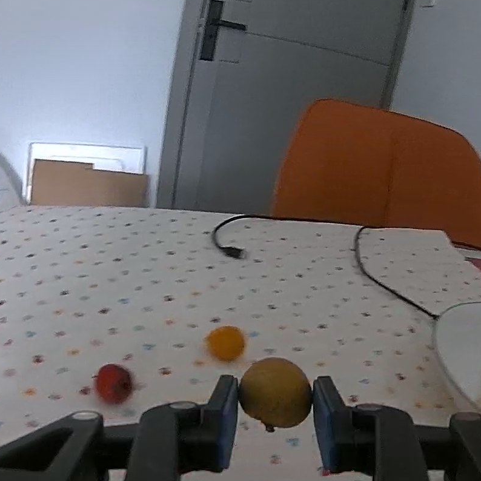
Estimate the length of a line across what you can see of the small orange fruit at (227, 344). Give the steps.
Actual span ≈ 2.9 cm
Endpoints: (205, 344), (245, 344)
Span in the image = 245 - 205 = 40 px
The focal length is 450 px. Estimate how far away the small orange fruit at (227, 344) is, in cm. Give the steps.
Depth = focal length × actual span / span in the image = 450 × 2.9 / 40 = 32.6 cm
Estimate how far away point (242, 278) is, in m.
0.43
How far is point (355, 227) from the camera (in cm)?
61.3
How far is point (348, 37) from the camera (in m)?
1.58
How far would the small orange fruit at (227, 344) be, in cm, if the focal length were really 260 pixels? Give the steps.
Depth = focal length × actual span / span in the image = 260 × 2.9 / 40 = 18.9 cm
